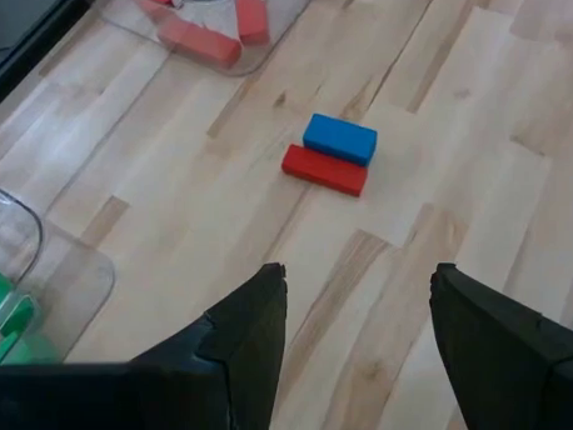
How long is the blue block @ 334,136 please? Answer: Approximately 0.063m.
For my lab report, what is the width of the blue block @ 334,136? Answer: I'd say 0.034m.
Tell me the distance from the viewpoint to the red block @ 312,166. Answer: It's roughly 0.362m from the lens.
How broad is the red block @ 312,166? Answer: Something like 0.027m.
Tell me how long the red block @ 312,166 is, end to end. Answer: around 0.076m
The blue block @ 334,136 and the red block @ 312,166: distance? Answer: The distance is about 0.033m.
